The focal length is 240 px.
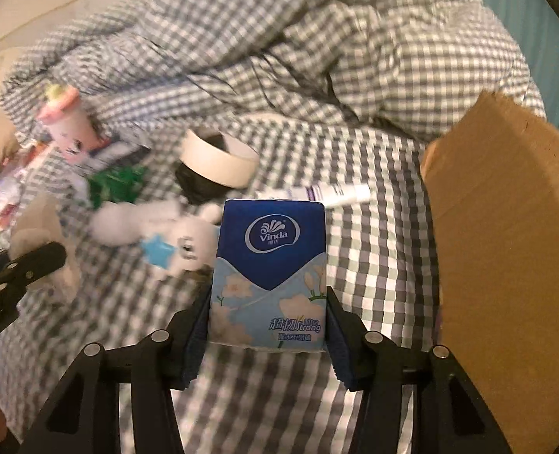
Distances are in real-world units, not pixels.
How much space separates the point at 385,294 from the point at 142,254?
22.7 cm

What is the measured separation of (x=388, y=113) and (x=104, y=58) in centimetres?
47.6

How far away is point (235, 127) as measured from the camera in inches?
12.58

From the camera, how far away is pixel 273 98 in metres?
0.333

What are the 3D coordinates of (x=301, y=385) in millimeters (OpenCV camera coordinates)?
(17, 114, 147)

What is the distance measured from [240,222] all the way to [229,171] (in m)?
0.115

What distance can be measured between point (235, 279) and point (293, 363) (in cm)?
9.7

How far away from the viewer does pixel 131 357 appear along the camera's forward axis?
0.207 ft

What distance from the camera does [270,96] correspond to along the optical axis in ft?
1.086

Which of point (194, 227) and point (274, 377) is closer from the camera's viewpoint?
point (274, 377)

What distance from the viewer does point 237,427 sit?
12.7 centimetres

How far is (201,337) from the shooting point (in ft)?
0.281

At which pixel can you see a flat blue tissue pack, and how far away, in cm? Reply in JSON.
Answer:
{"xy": [268, 270], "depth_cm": 10.4}

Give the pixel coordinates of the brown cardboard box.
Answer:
(501,258)

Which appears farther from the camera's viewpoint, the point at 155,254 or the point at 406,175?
the point at 406,175

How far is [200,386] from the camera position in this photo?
0.146 m

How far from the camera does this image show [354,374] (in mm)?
63

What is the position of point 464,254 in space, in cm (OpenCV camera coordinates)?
(12.1, 1.8, 12.3)

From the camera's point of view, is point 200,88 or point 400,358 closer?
point 400,358
